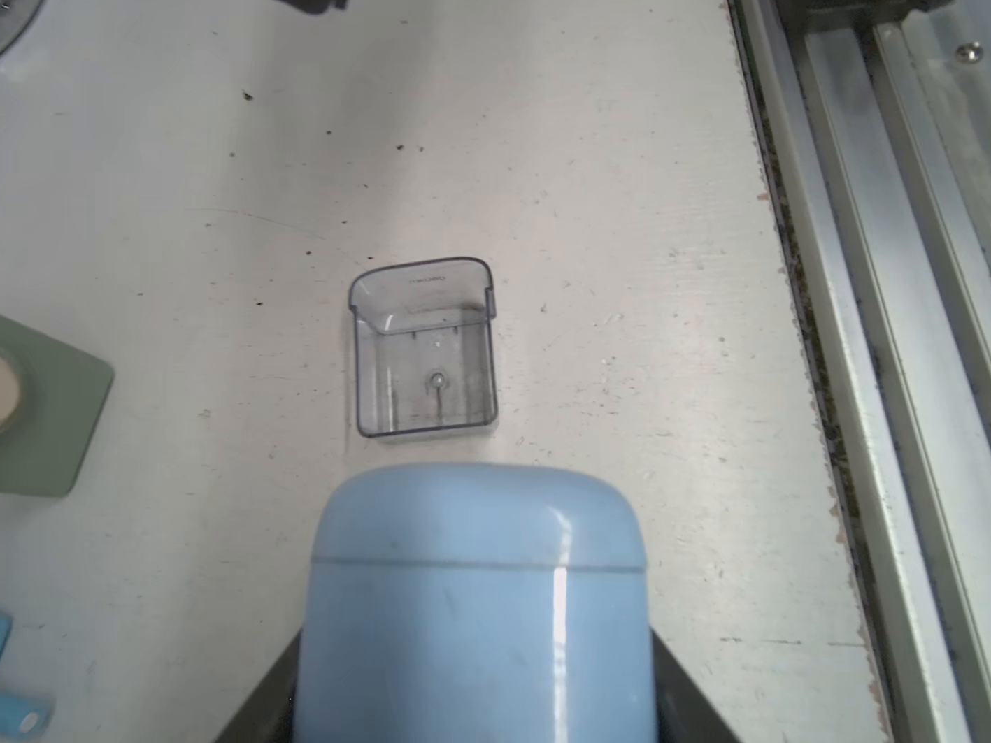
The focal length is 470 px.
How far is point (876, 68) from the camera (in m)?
0.22
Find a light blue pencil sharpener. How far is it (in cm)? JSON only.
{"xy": [475, 630], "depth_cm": 6.1}
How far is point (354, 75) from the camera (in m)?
0.26
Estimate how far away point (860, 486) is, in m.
0.17
